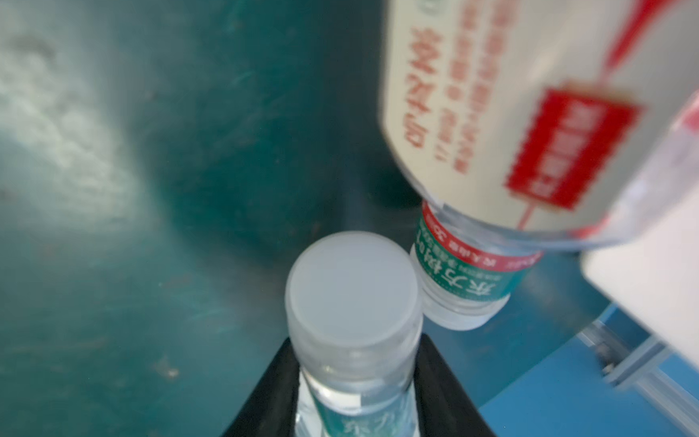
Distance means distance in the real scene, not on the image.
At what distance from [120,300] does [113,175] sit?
4.0 cm

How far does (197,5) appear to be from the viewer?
52 mm

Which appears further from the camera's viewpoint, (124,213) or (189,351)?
(189,351)

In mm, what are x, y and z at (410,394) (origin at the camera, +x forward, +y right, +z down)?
(90, 20, 53)

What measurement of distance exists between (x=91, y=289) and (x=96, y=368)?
0.034 metres

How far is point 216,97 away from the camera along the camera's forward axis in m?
0.063

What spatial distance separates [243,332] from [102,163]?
79 mm

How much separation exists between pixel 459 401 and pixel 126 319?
0.325 ft

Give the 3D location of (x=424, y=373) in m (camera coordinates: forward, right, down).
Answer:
(0.079, 0.021, 0.041)

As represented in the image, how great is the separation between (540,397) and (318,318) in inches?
27.21

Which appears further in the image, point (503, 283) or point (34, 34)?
point (503, 283)

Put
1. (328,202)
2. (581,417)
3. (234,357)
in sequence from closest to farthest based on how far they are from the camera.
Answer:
1. (328,202)
2. (234,357)
3. (581,417)

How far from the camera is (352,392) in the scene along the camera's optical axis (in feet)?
0.247

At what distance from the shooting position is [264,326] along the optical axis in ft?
0.386

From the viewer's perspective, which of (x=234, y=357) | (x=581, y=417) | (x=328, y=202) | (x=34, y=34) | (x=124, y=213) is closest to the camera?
(x=34, y=34)

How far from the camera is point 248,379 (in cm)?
13.5

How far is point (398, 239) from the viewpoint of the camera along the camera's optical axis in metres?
0.125

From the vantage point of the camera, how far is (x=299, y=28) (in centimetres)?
6.2

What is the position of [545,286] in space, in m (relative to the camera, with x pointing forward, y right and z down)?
(0.274, 0.197, 0.063)

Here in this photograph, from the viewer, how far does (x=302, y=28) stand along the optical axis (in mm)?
62

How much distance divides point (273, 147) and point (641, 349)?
2.395ft

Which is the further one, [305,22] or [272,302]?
[272,302]

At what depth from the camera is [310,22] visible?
6.2 centimetres
